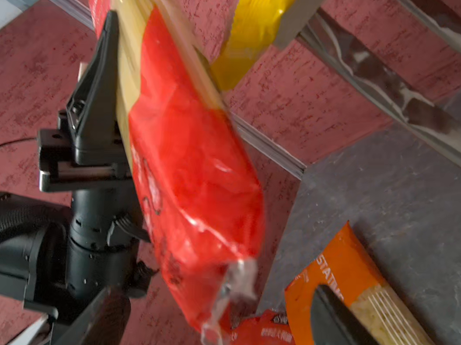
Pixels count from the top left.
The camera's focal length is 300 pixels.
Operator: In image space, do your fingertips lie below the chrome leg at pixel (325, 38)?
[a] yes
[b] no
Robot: [a]
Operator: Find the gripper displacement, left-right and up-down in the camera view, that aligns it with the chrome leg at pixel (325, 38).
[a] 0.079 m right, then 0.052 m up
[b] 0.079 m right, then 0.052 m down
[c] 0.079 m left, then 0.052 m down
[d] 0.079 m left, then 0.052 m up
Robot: [a]
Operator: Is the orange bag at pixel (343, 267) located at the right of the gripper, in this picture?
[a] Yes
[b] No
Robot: [a]
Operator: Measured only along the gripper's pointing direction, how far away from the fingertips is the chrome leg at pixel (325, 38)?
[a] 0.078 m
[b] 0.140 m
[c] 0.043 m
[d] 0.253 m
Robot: [b]
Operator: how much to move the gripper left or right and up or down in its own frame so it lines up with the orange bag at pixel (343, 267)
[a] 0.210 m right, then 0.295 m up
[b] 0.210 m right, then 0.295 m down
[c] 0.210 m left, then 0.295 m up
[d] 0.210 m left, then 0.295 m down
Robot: [b]
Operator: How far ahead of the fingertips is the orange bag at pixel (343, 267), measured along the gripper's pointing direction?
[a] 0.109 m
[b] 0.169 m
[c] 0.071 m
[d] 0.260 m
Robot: [d]
